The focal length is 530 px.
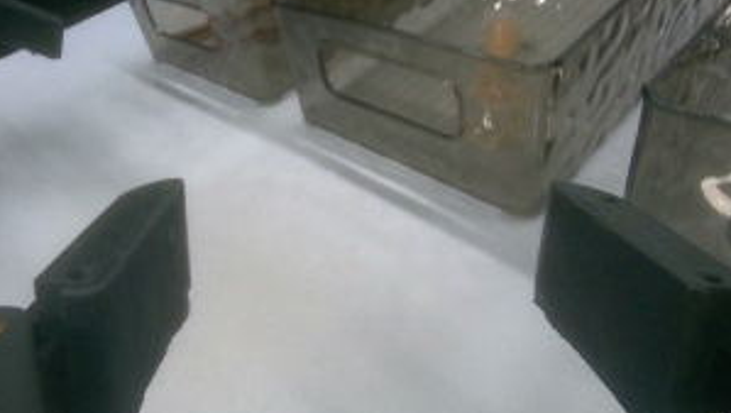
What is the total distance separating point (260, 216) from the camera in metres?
0.262

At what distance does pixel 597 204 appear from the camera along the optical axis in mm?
90

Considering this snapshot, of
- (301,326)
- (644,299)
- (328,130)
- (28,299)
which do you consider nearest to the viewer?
(644,299)

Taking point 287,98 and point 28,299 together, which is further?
point 287,98

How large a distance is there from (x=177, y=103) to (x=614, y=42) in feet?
0.872

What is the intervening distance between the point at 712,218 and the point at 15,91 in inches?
18.24

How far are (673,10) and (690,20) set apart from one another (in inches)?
1.48

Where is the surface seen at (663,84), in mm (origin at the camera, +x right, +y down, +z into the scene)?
(91, -38, 170)

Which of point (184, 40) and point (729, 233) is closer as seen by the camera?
point (729, 233)

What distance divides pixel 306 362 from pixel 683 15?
0.821 feet

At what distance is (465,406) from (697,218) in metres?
0.095

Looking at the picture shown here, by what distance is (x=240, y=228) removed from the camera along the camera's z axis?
0.844 ft

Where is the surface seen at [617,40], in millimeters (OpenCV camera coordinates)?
(100, -67, 218)

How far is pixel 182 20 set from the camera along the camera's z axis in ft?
1.129

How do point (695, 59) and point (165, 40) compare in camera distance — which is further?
point (165, 40)

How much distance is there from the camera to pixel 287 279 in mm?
231

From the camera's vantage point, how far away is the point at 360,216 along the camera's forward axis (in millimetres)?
253

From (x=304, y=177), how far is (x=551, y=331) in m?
0.140

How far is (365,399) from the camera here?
18.9cm

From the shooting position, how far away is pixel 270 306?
0.728 feet

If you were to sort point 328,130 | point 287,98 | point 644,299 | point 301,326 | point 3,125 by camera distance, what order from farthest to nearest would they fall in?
point 3,125, point 287,98, point 328,130, point 301,326, point 644,299

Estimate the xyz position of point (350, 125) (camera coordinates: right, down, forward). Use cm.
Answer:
(-0.8, -4.3, 28.1)

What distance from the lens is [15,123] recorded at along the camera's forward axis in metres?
0.366
